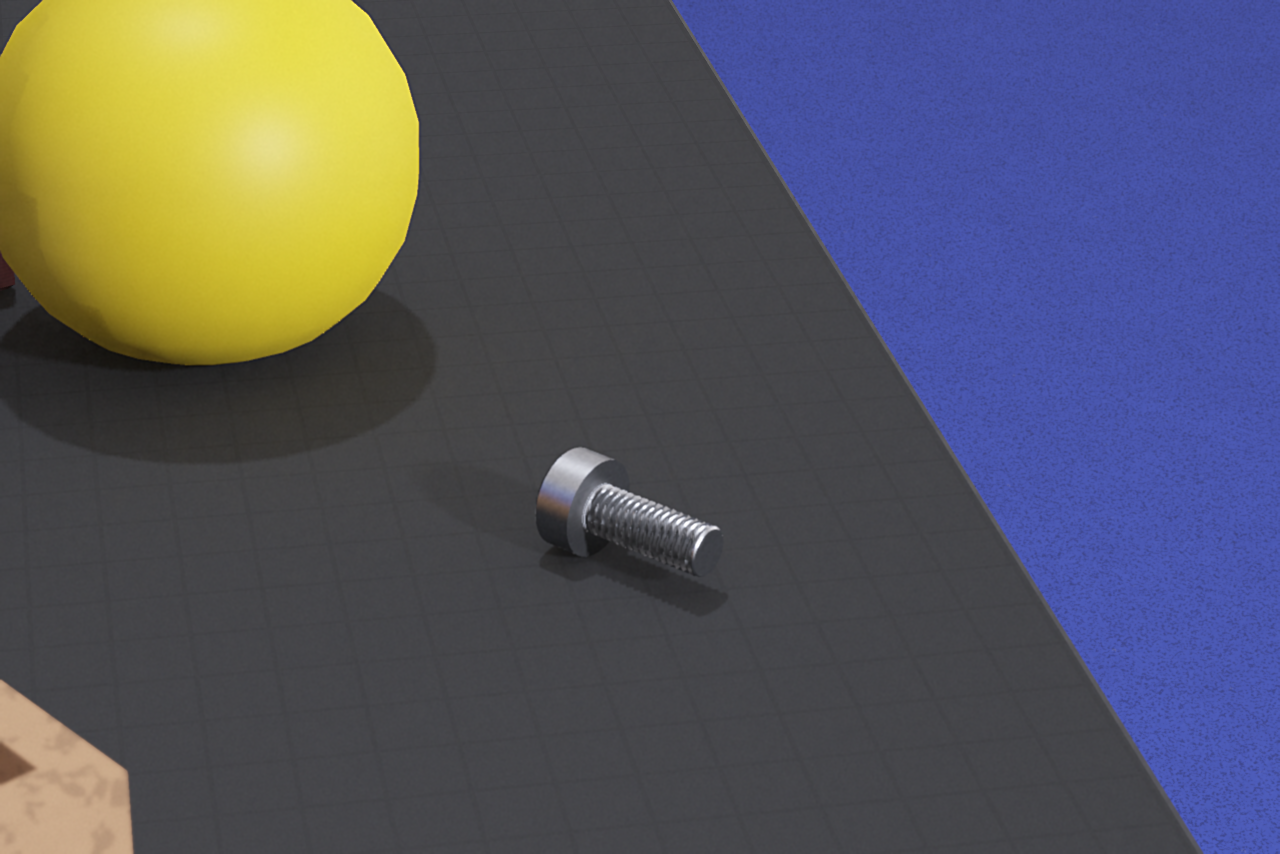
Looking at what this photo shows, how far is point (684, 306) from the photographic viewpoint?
20.42 inches

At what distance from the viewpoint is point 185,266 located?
45.8 centimetres

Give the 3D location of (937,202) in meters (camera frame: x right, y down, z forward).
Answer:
(0.284, -0.214, 2.827)

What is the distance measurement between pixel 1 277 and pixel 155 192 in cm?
7.2

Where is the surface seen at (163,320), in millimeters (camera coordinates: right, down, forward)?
(-75, -17, 466)

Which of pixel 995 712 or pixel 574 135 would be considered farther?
pixel 574 135

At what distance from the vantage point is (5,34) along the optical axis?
62.7cm

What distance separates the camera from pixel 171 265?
18.03 inches

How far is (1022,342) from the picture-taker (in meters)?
2.565

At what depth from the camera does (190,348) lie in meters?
0.473

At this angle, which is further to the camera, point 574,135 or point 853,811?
point 574,135

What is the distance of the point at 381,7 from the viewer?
0.648 m

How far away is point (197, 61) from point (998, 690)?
0.156 metres

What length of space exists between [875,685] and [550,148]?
197 millimetres

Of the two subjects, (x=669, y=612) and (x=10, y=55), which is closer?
(x=669, y=612)

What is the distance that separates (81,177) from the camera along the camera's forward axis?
0.455 metres

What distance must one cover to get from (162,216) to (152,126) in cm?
1.4
